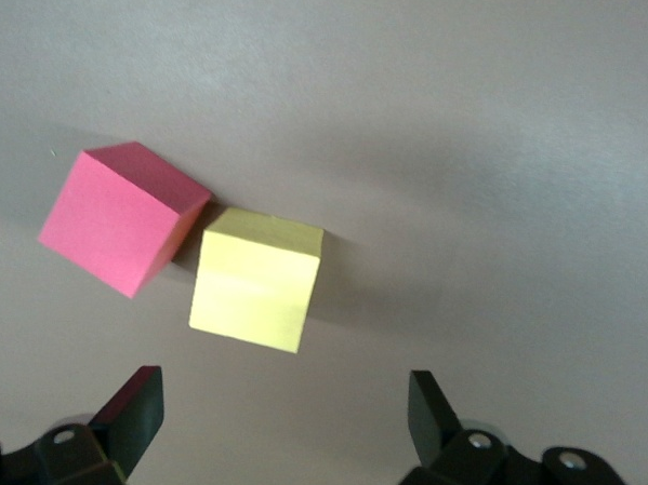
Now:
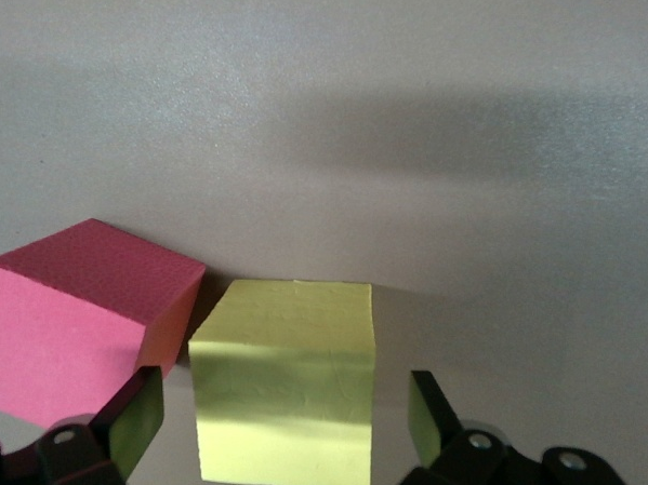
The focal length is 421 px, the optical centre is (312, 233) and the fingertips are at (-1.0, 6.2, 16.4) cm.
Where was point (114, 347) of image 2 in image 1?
[154, 224]
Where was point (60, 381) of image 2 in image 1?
[110, 241]
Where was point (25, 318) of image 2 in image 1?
[98, 193]
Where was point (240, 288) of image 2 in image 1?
[235, 212]
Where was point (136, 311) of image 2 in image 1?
[173, 205]
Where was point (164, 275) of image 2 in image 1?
[187, 190]
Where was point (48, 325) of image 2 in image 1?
[112, 201]
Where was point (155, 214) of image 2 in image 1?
[183, 148]
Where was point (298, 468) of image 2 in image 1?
[254, 326]
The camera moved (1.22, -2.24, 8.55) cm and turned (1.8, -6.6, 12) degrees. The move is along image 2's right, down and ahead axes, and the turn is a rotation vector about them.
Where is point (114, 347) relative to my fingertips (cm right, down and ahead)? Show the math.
Match in image 1: (154, 224)
Lens distortion: small
Corrected for the turn = (154, 224) rotated by (-1.8, 6.6, -12) degrees = (210, 264)
Shift in x = 210 - 114 = 96 px
Pixels from centre = 210 - 312 = -102 px
Depth = (focal length × move right - pixels from centre × move ahead) / shift = (421 × 1.22 - (-102) × 8.55) / 96 = (513.62 - (-872.1)) / 96 = 1385.72 / 96 = 14.4 cm
Right of the camera = (x - centre x) × depth / focal length = (114 - 312) × 14.4 / 421 = -6.8 cm
Down from the camera = (y - centre y) × depth / focal length = (347 - 233) × 14.4 / 421 = 3.9 cm
From the fingertips = (right, down, depth) - fingertips = (-6.8, 3.9, 14.4) - (-1.0, 6.2, 16.4) = (-5.8, -2.3, -2.0) cm
If I closed now, would that point be between the fingertips? no
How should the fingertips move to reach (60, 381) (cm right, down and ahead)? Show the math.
Match in image 1: (110, 241)
Lens distortion: small
Corrected for the turn = (110, 241) rotated by (-1.8, 6.6, -12) degrees = (173, 289)
Shift in x = 173 - 60 = 113 px
Pixels from centre = 173 - 312 = -139 px
Depth = (focal length × move right - pixels from centre × move ahead) / shift = (421 × 1.22 - (-139) × 8.55) / 113 = (513.62 - (-1188.45)) / 113 = 1702.07 / 113 = 15.1 cm
Right of the camera ≈ -9.2 cm
Down from the camera ≈ 5.4 cm
From the fingertips = (right, down, depth) - fingertips = (-9.2, 5.4, 15.1) - (-1.0, 6.2, 16.4) = (-8.2, -0.8, -1.3) cm
If I closed now, would that point be between the fingertips? no
